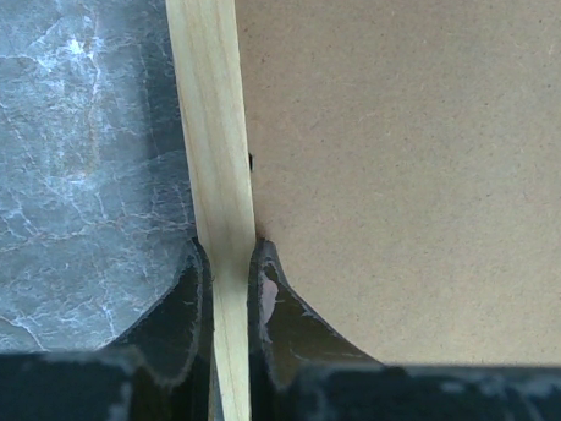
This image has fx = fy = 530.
1. What's the camera depth reading for pixel (513, 354)?
0.19 m
2. Give the depth of pixel (252, 92) relative to the camera.
0.13 m
3. Pixel (44, 93) is how far from the camera?
0.13 m
4. Say the depth of pixel (306, 169).
0.15 m
5. How far is pixel (102, 202) to pixel (44, 93)?
0.03 m
6. Report the depth value at pixel (102, 202).
0.14 m
7. How far does the camera sit from pixel (212, 141)?
0.13 m
8. Tell me the distance between the camera and pixel (452, 171).
0.16 m
